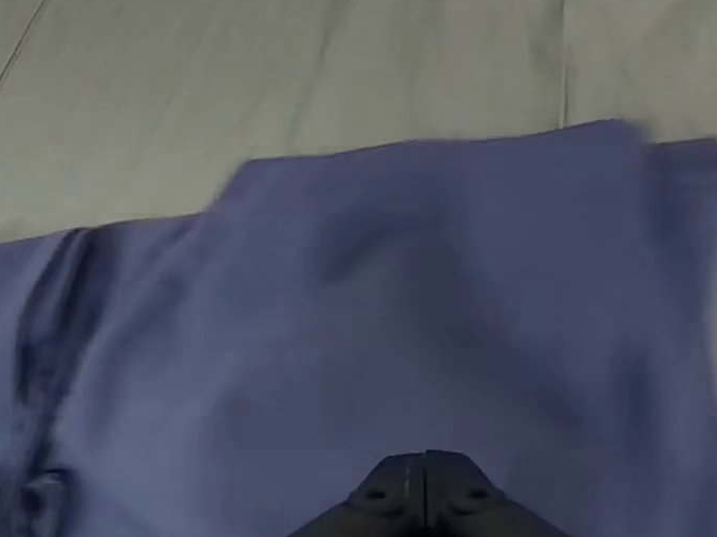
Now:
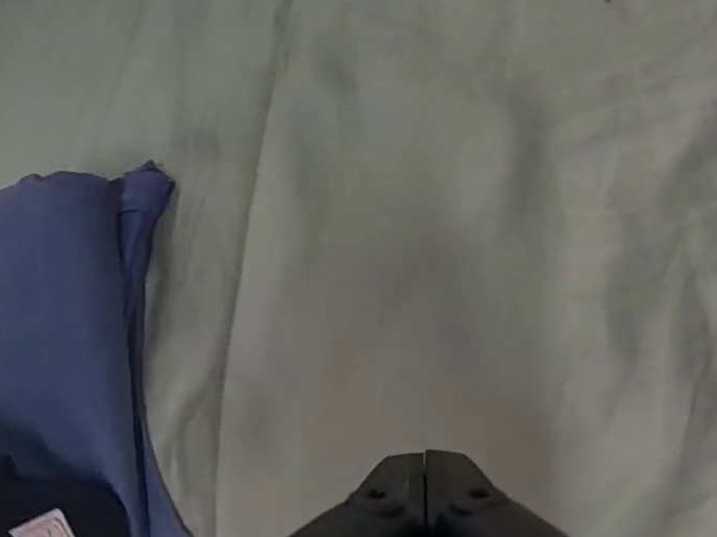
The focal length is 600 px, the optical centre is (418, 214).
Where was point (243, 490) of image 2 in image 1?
out of view
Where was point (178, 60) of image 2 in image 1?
[404, 69]
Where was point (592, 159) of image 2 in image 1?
out of view
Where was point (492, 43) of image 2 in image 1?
out of view
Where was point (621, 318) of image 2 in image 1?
out of view
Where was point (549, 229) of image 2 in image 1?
out of view
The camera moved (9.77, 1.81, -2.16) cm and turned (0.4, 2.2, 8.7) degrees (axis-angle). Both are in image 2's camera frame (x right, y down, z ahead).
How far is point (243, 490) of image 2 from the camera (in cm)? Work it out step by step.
In image 1: out of view, so can't triangulate
Estimated depth ≈ 17.9 cm
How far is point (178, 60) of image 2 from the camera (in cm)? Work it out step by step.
In image 1: (404, 69)
Lens distortion: too large to triangulate
Estimated depth ≈ 29.0 cm
